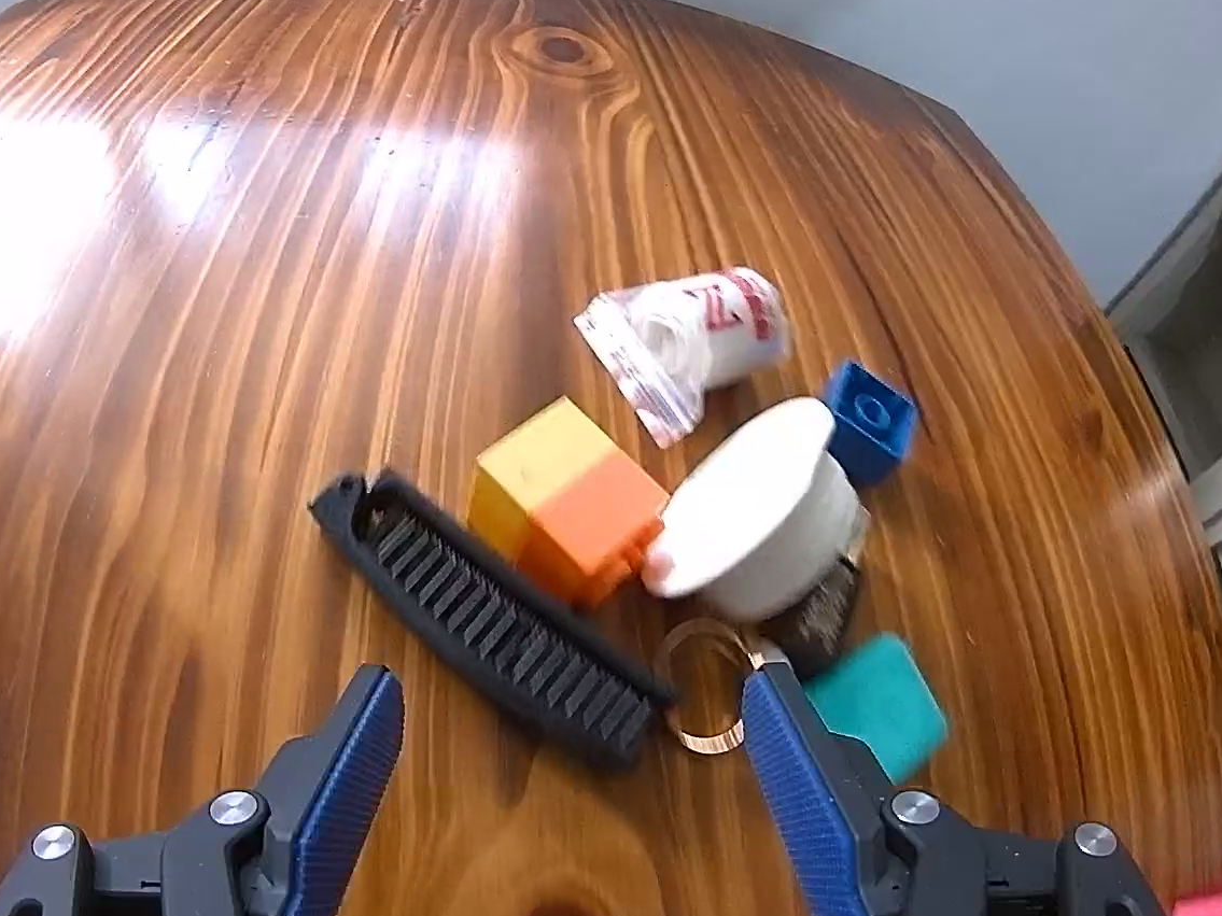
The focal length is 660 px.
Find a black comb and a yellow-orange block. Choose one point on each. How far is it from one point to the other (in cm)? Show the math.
Black comb: at (487, 610), depth ≈ 15.5 cm
Yellow-orange block: at (566, 507), depth ≈ 15.7 cm
Offset across the image ≈ 3.1 cm
Depth offset = 15.7 - 15.5 = 0.2 cm
Total distance = √(offset across the image² + depth offset²) = √(3.1² + 0.2²) = 3.1 cm
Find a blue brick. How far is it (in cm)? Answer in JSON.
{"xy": [870, 420], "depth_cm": 21.9}
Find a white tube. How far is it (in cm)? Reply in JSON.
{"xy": [696, 337], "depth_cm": 19.2}
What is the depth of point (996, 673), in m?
0.201
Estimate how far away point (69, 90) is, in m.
0.251
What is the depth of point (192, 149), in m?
0.238
